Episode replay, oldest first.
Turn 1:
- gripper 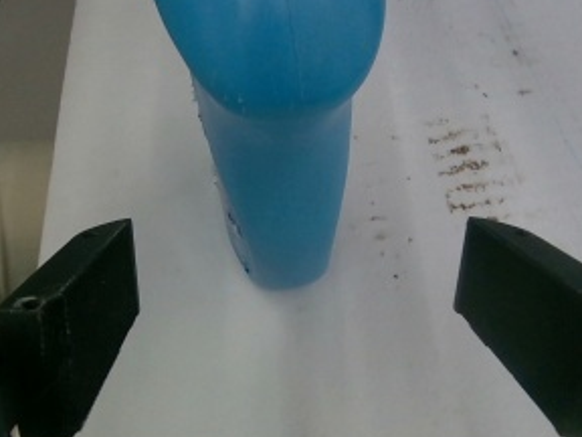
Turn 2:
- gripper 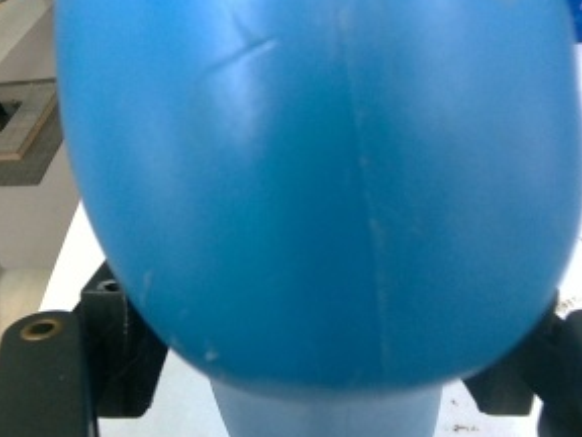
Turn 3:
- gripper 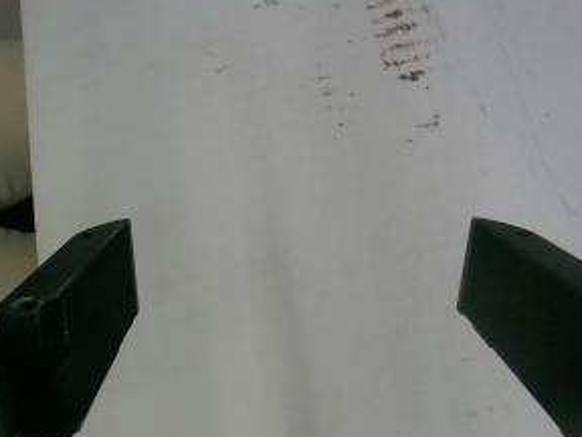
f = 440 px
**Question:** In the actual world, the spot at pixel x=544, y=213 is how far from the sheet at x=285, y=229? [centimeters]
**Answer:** 14.8 centimeters

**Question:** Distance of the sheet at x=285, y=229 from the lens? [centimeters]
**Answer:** 24.9 centimeters

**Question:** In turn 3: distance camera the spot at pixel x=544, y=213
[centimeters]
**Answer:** 26.1 centimeters

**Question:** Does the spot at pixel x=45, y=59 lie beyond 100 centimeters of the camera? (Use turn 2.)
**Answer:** yep

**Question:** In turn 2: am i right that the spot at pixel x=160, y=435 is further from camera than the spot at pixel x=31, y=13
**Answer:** nope

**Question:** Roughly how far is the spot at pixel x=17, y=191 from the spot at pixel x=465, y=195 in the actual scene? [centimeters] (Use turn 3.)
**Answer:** 42.3 centimeters

